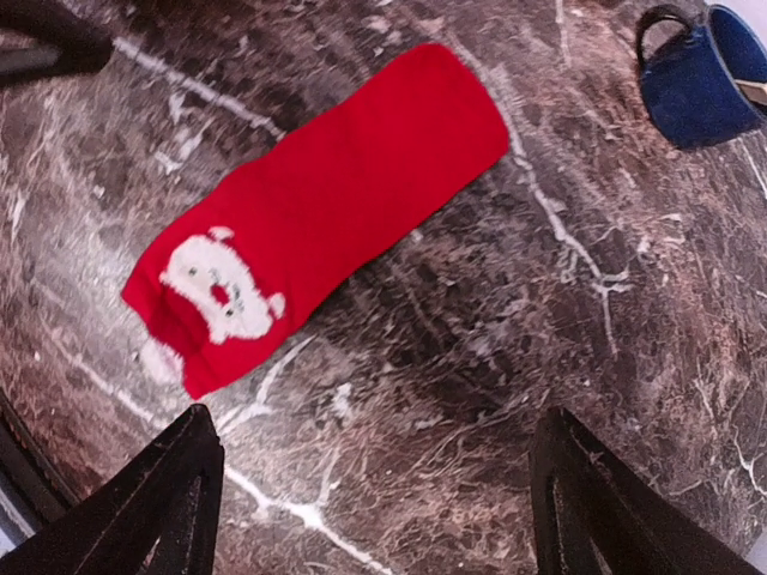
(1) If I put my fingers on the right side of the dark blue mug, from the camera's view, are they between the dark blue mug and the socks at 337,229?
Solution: no
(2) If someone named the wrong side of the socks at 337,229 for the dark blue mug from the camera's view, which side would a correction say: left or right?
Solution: right
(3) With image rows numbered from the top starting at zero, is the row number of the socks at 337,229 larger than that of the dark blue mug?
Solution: yes
